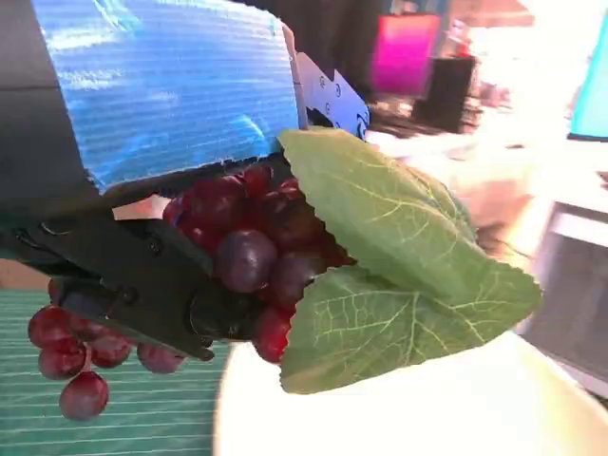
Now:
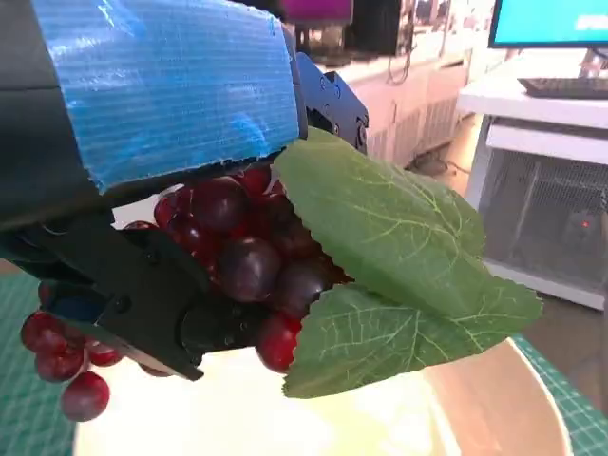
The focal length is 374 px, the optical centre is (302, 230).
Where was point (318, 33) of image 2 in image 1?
[388, 104]
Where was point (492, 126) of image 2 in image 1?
[565, 214]
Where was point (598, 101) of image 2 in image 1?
out of view
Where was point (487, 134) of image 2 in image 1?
[555, 221]
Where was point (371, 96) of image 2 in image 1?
[433, 168]
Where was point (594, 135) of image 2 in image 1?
out of view
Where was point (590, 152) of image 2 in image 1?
out of view
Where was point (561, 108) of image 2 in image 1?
out of view
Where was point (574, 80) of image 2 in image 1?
out of view
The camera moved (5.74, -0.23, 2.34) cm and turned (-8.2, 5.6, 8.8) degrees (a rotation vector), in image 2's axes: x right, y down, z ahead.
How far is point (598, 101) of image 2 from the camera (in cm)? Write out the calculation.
Same point in image 1: out of view, so can't triangulate
Estimated depth ≈ 96.6 cm
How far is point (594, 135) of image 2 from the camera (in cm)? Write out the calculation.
Same point in image 1: out of view, so can't triangulate
Estimated depth ≈ 96.8 cm
